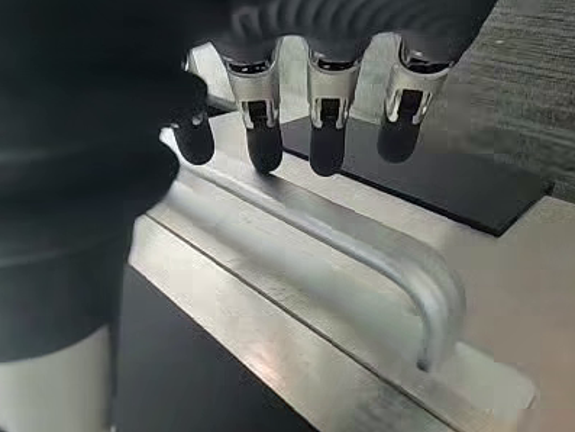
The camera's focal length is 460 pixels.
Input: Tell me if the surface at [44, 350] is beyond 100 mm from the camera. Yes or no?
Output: no
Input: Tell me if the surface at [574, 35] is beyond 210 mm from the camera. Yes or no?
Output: yes
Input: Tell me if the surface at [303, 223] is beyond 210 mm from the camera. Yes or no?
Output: no
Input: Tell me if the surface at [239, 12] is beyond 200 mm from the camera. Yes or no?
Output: no
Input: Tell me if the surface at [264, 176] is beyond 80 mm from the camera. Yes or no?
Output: yes
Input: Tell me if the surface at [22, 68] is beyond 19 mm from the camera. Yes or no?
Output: yes
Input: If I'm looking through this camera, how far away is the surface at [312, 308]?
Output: about 158 mm
